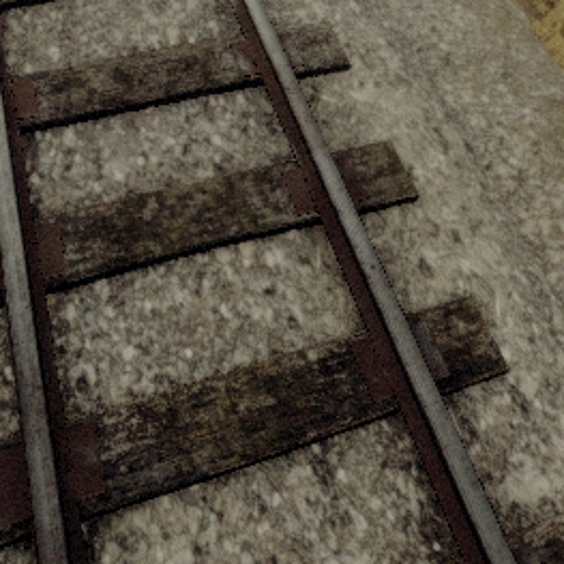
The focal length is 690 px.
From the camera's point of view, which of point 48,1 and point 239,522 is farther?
point 48,1

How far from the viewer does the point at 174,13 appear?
4.17 metres

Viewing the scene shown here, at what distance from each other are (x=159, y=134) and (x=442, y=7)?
230 centimetres

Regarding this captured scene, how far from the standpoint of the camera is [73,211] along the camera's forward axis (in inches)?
135

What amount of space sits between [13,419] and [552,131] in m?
3.38

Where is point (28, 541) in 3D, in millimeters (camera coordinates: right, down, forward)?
(-967, 962, 2859)

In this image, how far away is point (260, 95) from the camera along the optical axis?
12.8 ft

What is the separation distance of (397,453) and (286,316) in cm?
78

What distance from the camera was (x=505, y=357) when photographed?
332 centimetres

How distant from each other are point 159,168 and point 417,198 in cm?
139

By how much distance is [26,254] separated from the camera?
3166mm

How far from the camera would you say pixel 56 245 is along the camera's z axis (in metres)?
3.33

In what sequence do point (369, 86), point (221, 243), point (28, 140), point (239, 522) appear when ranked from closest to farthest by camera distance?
point (239, 522), point (221, 243), point (28, 140), point (369, 86)

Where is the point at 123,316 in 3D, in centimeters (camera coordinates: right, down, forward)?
(-73, 13, 327)

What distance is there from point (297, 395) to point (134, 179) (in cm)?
142

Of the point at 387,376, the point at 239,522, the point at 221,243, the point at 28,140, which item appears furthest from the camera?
the point at 28,140

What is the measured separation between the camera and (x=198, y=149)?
146 inches

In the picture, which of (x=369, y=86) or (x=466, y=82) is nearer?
(x=369, y=86)

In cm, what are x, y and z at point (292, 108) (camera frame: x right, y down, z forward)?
(6, -95, 360)

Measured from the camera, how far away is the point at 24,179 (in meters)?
3.47

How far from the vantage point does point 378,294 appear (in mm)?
3156

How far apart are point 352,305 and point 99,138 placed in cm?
164

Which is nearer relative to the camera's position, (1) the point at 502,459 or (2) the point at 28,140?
(1) the point at 502,459
